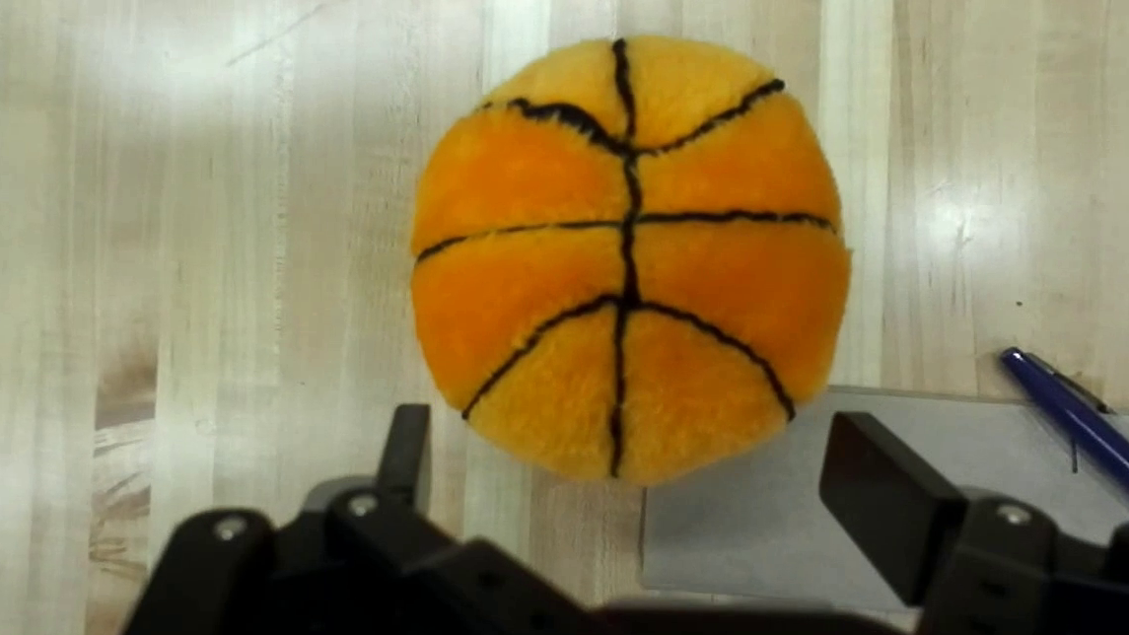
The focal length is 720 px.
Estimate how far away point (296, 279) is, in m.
0.299
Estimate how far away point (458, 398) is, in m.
0.221
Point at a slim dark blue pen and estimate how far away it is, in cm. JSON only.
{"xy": [1065, 407], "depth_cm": 25.6}
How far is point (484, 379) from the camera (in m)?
0.204
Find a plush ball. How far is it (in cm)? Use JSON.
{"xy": [631, 277], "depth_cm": 18.2}
